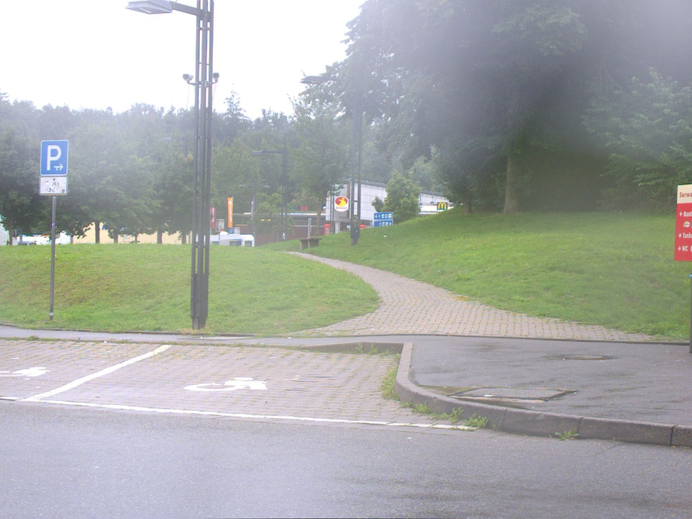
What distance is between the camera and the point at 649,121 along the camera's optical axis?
40667 mm

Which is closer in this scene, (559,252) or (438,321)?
(438,321)

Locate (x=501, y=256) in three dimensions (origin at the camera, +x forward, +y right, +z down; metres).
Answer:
(32.75, 3.42, -0.06)

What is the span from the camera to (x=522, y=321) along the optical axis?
22487mm

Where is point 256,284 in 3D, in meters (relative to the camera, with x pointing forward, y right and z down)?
(26.75, -1.62, 0.45)

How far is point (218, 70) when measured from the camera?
2318 centimetres

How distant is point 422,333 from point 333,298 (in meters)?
4.84

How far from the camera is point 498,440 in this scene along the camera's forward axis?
11.6 meters

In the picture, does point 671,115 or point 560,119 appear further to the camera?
point 560,119

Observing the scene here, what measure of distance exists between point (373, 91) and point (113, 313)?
66.1ft

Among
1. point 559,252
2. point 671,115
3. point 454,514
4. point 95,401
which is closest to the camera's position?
point 454,514

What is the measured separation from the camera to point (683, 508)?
27.8 feet

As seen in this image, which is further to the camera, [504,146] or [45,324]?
[504,146]

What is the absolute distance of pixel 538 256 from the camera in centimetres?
3117

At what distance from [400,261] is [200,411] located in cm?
2452

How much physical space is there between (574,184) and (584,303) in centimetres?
2455

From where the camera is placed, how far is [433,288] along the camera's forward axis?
96.8 ft

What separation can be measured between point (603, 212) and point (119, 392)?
29849mm

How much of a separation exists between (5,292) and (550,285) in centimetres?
1072

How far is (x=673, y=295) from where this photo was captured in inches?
1086

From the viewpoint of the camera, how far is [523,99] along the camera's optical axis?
46.4 metres

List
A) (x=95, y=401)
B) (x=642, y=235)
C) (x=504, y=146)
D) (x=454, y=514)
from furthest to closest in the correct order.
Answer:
(x=504, y=146) > (x=642, y=235) > (x=95, y=401) > (x=454, y=514)

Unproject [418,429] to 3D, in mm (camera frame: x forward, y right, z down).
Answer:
(12184, 596, 1388)
